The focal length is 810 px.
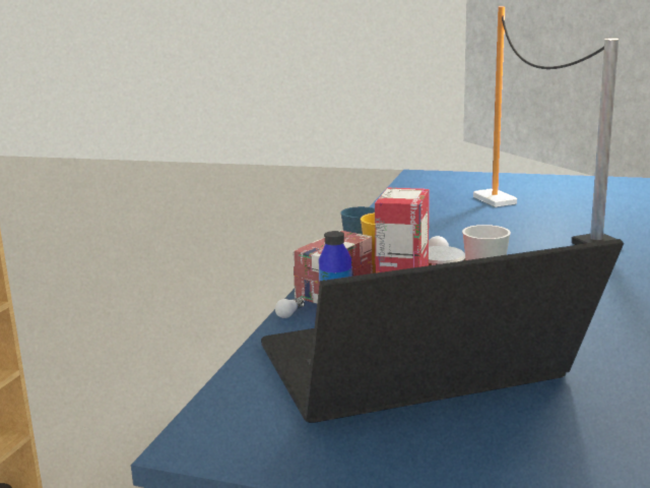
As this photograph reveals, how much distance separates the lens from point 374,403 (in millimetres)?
960

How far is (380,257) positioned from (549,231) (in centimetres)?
49.6

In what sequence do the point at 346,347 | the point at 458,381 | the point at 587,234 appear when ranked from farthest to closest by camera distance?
1. the point at 587,234
2. the point at 458,381
3. the point at 346,347

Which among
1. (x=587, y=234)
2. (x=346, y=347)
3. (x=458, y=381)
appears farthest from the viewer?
(x=587, y=234)

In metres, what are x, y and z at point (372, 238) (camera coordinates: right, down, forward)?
(0.079, -0.009, 1.365)

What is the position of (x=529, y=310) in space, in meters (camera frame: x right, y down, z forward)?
(0.231, 0.075, 0.932)

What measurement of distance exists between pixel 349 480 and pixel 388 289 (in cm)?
20.1

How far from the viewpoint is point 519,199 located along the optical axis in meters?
1.830

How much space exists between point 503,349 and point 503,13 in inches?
37.57

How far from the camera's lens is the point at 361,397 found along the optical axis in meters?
0.945

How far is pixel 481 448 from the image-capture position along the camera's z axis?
2.926 feet

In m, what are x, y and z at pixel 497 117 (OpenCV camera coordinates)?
(0.368, -0.270, 1.761)

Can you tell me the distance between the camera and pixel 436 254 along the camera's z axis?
1.392 metres

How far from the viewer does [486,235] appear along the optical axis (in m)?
1.349

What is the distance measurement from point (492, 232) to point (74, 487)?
1560 millimetres

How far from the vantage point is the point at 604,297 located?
4.216 ft

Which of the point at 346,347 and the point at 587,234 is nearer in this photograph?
the point at 346,347

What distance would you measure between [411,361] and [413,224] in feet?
1.129

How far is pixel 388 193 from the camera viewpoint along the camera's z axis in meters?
1.283

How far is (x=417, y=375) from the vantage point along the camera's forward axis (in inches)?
37.40

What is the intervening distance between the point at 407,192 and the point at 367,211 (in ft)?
0.652

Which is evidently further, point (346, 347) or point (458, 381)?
point (458, 381)
